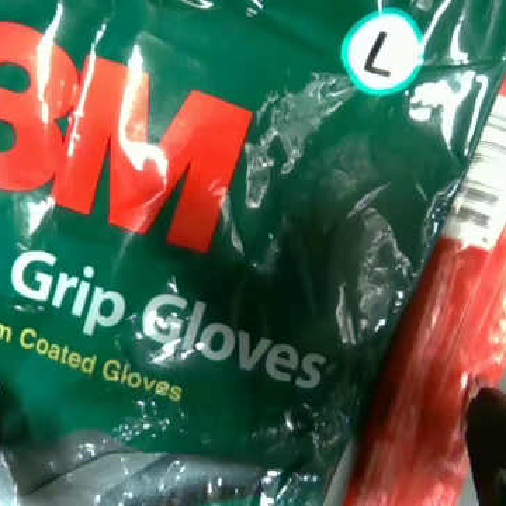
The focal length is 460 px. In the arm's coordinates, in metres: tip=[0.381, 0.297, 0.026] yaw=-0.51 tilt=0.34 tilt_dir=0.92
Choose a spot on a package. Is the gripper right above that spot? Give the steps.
Package: at (460, 328)
Going straight down, the gripper lands at: (230, 415)
Gap right in the image ≈ 0.047 m
Gap up in the image ≈ 0.018 m
Image right, in the arm's axes = (cos(yaw), sin(yaw)) = (cos(-0.51), sin(-0.51)) = (0.873, -0.488)
Image up, in the arm's axes = (-sin(yaw), cos(yaw)) = (0.488, 0.873)
Move = gap right × image right + gap up × image up = 0.047 × (0.873, -0.488) + 0.018 × (0.488, 0.873) = (0.050, -0.007) m
New position = tip + move = (0.381, 0.297) + (0.050, -0.007) = (0.431, 0.290) m
Distance to move = √(0.050² + (-0.007)²) = 0.050 m
Lined up (within 0.02 m)? 0.050 ≥ 0.02, so no
